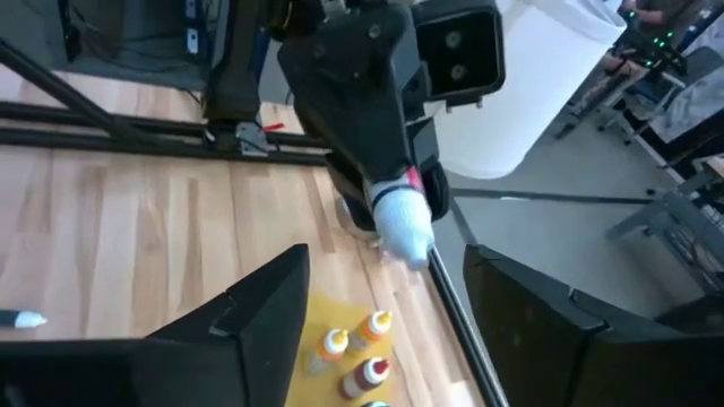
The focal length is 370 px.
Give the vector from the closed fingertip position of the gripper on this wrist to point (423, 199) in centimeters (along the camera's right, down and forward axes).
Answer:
(0.9, -1.9, 0.5)

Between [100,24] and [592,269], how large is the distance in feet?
10.326

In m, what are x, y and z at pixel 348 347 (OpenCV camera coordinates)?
(-0.016, 0.218, 0.542)

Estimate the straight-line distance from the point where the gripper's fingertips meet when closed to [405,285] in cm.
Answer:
57.9

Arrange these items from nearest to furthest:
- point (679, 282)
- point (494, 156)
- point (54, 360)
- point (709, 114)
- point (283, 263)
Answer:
1. point (54, 360)
2. point (283, 263)
3. point (494, 156)
4. point (679, 282)
5. point (709, 114)

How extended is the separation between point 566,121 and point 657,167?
1.644m

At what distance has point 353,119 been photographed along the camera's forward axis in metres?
0.134

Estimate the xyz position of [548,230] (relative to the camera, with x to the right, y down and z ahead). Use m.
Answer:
(1.313, 0.206, 2.542)

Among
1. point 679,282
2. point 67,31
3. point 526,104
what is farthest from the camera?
point 679,282

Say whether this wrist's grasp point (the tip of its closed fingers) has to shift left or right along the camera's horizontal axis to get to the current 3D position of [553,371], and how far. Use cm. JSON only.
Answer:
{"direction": "right", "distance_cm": 2.8}

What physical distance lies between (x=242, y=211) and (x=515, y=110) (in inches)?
17.67

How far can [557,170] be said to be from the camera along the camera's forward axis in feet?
10.458

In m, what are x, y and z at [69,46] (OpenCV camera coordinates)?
(-1.123, -0.595, 1.404)

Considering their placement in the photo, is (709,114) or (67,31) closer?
(67,31)

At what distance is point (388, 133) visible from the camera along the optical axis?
125 mm

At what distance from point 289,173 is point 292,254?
0.642 meters

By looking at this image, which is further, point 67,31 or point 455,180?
point 455,180

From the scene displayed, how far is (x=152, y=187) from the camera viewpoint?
0.586 meters

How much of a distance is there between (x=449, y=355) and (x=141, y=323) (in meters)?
0.464

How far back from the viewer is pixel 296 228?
2.132 feet

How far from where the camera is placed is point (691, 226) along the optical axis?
2.618 meters

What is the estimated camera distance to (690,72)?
11.393 feet

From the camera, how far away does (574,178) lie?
3.218 meters

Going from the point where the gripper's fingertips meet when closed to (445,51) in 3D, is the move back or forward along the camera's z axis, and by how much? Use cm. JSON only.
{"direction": "forward", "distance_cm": 9.0}

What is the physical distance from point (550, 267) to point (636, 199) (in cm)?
192.3

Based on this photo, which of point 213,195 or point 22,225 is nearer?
point 22,225

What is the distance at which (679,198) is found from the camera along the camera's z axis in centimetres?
265.2
